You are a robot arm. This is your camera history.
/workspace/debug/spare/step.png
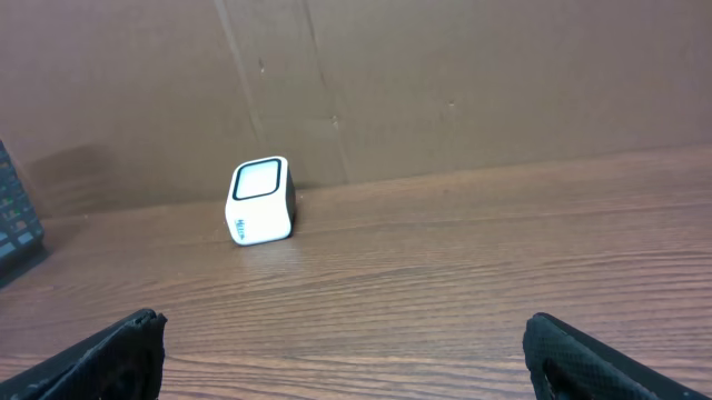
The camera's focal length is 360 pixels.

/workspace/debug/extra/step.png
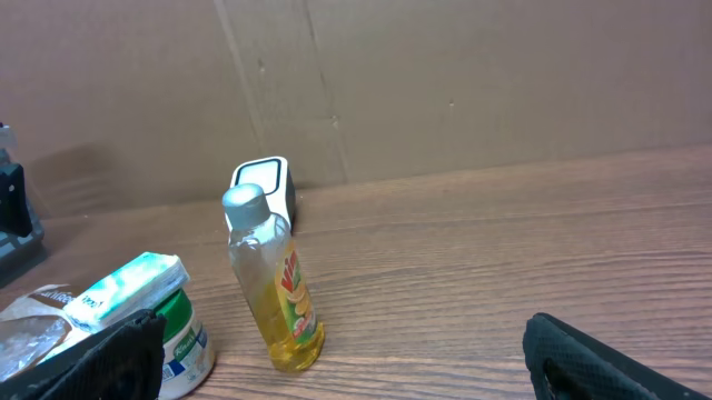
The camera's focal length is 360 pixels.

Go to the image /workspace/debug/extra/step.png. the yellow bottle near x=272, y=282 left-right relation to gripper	Left
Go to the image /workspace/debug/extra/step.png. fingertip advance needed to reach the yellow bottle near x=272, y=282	6 inches
